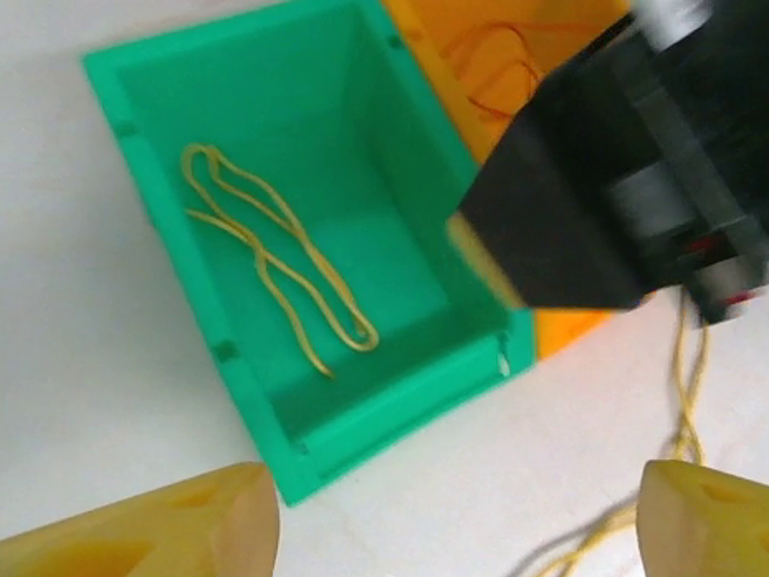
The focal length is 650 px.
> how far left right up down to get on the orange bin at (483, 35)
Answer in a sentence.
Aiming the tool tip at the orange bin without moving forward requires 0.7 in to the right and 1.0 in up.
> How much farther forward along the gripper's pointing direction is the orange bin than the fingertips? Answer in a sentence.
For the fingertips to be even with the orange bin, the arm must advance 11.6 in.
